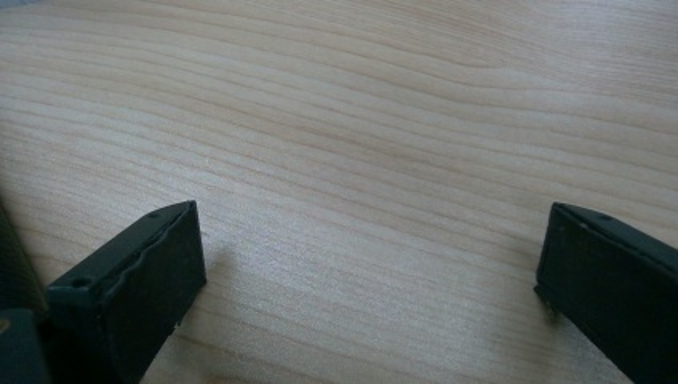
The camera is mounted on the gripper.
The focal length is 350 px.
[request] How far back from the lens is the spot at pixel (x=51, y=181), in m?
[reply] 0.108 meters or so.
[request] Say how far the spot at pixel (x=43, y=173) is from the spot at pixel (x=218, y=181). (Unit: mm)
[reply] It's about 56 millimeters.
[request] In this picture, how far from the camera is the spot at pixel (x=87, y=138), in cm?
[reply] 11.5 centimeters.
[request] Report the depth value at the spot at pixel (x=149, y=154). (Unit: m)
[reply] 0.112 meters or so.
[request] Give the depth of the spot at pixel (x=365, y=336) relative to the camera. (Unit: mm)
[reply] Depth: 88 millimeters.
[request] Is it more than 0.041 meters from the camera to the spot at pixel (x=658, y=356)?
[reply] Yes
